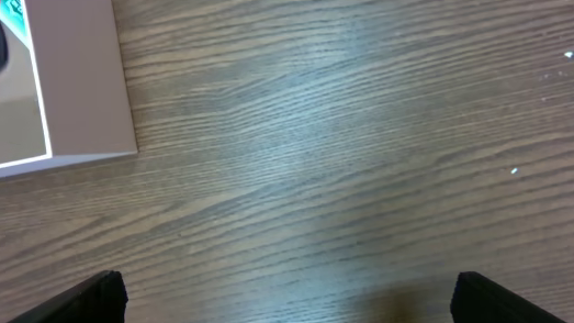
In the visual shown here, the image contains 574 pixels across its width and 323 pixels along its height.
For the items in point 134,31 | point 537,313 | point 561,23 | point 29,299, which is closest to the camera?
point 537,313

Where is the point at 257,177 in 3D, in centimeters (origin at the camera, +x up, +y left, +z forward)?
(-1.4, 2.6, 30.8)

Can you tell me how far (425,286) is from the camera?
0.965 feet

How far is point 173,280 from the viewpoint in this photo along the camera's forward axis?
1.056 ft

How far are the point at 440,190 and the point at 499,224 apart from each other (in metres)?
0.053

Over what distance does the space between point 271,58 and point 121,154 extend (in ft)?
0.497

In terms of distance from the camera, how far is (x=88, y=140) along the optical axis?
9.99 inches

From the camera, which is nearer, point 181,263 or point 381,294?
point 381,294

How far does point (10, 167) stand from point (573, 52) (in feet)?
1.385

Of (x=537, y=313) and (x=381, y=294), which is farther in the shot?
(x=381, y=294)

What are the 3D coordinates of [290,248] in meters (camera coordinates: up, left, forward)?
(-0.075, -0.003, 0.307)

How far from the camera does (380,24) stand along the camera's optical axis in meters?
0.290

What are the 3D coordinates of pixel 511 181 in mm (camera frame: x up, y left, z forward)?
(-16, -179, 283)

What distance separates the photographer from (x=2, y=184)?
339mm

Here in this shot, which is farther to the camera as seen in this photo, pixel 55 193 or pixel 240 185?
pixel 55 193

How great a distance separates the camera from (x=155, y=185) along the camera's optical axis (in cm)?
32.0

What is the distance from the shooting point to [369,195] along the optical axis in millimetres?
297

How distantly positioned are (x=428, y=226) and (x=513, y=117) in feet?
0.357

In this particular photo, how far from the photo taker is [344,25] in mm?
294

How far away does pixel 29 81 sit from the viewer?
331 mm

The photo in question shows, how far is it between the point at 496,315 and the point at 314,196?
228 millimetres

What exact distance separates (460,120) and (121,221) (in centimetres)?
30.7

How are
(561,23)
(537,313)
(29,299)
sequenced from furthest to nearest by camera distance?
(29,299)
(561,23)
(537,313)
